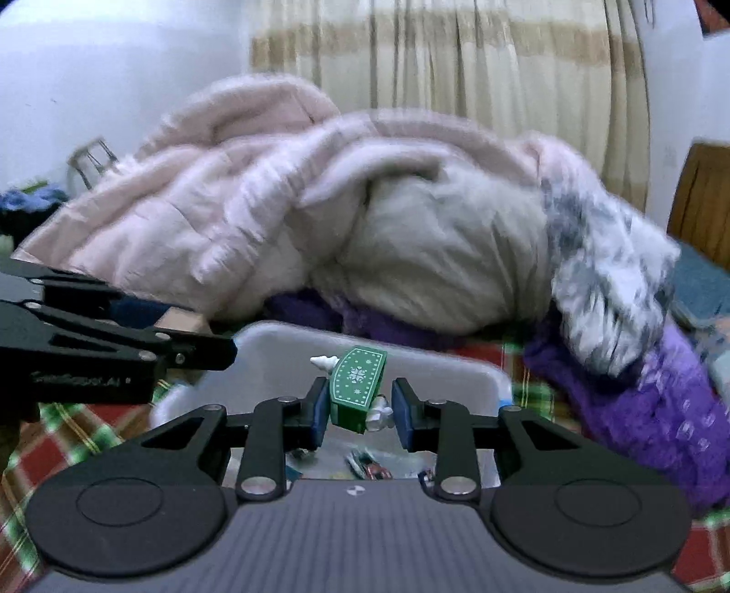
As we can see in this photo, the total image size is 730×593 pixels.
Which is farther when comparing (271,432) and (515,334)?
(515,334)

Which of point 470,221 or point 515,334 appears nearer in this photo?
point 470,221

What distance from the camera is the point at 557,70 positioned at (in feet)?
4.288

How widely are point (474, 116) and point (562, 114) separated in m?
0.516

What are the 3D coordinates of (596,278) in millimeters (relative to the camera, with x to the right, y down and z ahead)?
(345, -39, 411)

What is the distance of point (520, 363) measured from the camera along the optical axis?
0.511 metres

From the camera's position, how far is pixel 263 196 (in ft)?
1.640

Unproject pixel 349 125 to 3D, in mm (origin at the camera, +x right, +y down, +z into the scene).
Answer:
(-19, -295, 502)

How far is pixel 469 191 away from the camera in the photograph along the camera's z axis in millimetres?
479

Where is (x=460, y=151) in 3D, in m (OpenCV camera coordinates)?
(0.188, -0.292, 0.581)

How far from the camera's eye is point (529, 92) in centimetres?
141.5

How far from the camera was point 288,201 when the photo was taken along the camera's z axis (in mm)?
511

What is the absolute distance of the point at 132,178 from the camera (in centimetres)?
51.7

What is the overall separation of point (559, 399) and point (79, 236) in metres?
0.849

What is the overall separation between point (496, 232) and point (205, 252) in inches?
17.62

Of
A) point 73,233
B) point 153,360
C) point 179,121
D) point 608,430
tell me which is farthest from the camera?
point 179,121

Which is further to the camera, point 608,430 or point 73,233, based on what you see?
point 73,233

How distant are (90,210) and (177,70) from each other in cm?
166.1

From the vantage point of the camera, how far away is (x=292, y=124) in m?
0.670

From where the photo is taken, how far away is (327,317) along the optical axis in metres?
0.601

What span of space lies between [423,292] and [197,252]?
1.170ft

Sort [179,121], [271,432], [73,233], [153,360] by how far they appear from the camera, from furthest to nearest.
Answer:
[179,121] → [73,233] → [153,360] → [271,432]

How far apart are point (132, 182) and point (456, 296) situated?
0.629 m
